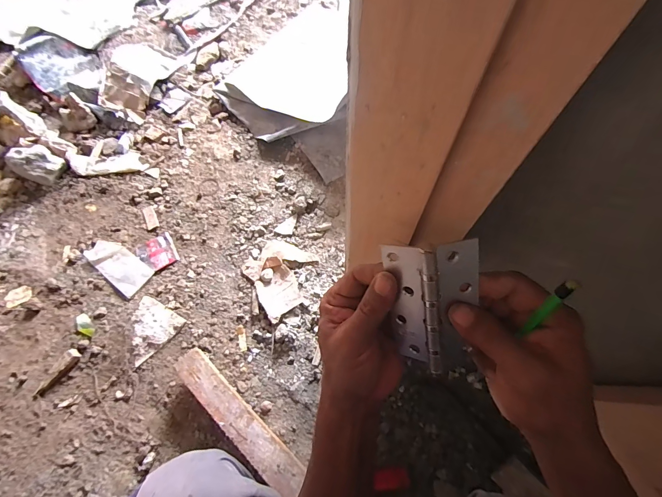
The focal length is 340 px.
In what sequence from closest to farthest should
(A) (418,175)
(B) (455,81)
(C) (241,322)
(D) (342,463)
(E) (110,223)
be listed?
(B) (455,81) → (A) (418,175) → (D) (342,463) → (C) (241,322) → (E) (110,223)

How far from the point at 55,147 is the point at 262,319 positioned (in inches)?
33.86

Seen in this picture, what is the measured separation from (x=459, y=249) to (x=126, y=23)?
1564 millimetres

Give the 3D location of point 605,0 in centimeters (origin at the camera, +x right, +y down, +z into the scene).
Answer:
(9.2, -8.3, 11.3)

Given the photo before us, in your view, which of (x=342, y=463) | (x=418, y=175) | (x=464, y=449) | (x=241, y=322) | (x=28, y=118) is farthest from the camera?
(x=28, y=118)

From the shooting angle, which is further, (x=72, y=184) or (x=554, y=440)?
(x=72, y=184)

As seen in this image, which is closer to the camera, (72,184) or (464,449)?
(464,449)

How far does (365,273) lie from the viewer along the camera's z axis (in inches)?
10.66

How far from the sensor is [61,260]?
87.3 cm

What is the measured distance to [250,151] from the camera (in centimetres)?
99.9

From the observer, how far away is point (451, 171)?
21.8 centimetres

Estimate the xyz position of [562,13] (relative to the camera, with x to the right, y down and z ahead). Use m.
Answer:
(0.084, -0.085, 0.122)

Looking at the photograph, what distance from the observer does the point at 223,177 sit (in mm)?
969

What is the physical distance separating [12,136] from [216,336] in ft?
2.961

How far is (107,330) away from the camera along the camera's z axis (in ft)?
2.570

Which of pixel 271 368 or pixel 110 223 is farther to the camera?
pixel 110 223

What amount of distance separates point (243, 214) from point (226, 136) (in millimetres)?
294

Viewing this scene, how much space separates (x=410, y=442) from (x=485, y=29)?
0.706 meters

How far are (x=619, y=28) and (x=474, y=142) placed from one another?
0.257 ft

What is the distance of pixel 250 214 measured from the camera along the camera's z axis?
2.989ft

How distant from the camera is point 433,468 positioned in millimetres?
636

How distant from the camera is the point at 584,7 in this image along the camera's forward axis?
4.62 inches

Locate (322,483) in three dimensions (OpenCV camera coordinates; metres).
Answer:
(-0.007, 0.202, 0.290)
